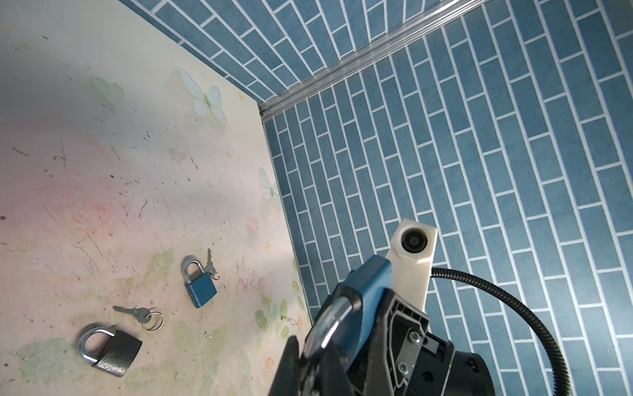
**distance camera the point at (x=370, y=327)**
about 119 mm

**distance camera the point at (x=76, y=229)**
about 225 mm

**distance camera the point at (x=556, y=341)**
about 484 mm

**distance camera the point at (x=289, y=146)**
about 705 mm

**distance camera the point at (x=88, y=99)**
about 263 mm

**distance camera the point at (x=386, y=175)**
about 599 mm

